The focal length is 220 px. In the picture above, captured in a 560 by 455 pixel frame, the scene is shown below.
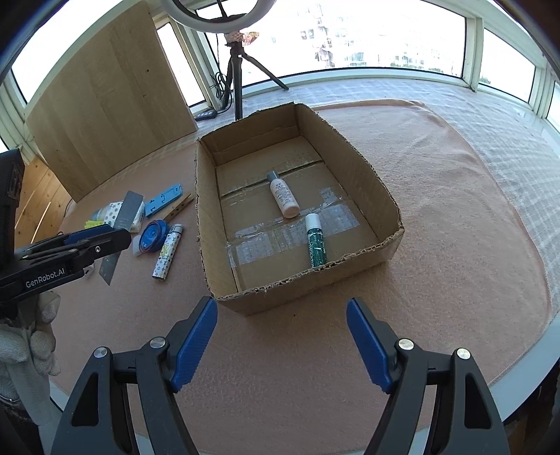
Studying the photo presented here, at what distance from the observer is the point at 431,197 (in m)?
0.223

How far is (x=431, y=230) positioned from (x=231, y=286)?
0.226m

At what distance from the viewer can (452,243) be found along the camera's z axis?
190 millimetres

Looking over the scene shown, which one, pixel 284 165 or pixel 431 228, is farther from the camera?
pixel 284 165

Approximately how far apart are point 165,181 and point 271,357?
353 millimetres

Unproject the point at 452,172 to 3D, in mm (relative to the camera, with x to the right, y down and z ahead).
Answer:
(251, -103, 232)

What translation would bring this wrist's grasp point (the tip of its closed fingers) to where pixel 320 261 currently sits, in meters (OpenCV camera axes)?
(0.035, -0.020, 0.065)

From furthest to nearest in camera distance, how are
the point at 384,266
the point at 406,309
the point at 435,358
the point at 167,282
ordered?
the point at 167,282, the point at 384,266, the point at 406,309, the point at 435,358

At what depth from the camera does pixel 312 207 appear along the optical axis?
24.6 centimetres

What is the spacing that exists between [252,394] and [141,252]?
0.812 feet

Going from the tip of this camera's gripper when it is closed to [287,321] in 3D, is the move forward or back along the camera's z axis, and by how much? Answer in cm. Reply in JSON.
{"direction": "forward", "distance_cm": 6.5}

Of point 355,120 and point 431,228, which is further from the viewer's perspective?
point 355,120

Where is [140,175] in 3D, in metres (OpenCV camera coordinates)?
(-0.325, -0.155, 0.407)

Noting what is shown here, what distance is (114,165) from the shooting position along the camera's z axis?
0.450 meters

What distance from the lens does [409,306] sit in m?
0.173

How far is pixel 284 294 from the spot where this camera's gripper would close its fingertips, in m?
0.041

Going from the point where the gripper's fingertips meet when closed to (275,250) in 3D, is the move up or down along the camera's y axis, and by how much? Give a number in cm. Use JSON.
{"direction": "up", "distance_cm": 2.8}

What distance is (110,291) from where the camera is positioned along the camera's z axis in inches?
10.31

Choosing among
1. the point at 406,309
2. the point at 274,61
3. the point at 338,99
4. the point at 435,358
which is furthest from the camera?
the point at 274,61

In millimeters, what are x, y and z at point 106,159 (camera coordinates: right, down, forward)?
(-492, -236, 430)

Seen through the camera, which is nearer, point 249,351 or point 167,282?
point 249,351

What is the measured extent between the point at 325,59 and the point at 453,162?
45.5cm

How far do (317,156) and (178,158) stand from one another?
0.285 meters

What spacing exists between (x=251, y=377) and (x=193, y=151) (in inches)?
15.90

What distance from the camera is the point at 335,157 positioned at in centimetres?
24.5

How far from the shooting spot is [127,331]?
22.1 centimetres

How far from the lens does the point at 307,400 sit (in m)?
0.153
